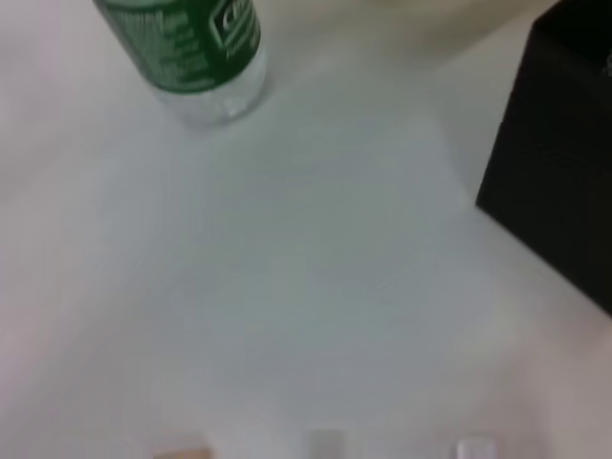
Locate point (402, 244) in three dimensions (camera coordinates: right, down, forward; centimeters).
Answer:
(3.7, 0.6, 24.2)

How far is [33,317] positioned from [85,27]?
15.8cm

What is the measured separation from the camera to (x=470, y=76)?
0.270 metres

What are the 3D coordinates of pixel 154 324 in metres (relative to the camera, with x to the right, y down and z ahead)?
(-0.066, 0.039, 0.242)

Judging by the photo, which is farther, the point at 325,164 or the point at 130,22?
the point at 325,164

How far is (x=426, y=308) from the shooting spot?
0.230m

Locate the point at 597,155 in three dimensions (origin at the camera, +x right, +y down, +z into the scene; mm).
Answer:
(79, -21, 163)

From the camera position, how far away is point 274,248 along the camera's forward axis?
0.249 m

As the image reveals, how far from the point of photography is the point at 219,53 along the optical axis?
234 mm

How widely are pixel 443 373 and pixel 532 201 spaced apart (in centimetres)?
7.2

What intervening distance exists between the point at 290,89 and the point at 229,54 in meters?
0.048

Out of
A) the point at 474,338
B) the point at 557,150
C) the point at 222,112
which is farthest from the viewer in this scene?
the point at 222,112

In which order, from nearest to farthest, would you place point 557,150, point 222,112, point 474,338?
point 557,150 < point 474,338 < point 222,112

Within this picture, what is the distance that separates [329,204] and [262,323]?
60 millimetres

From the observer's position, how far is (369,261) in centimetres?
24.1

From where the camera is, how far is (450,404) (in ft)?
0.707

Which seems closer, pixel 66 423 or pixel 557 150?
pixel 557 150

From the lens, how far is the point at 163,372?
0.767ft

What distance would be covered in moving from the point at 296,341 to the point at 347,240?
4.8cm

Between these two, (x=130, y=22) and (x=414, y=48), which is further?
(x=414, y=48)

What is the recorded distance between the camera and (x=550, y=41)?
14.8 cm

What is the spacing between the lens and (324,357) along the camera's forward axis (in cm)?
22.8
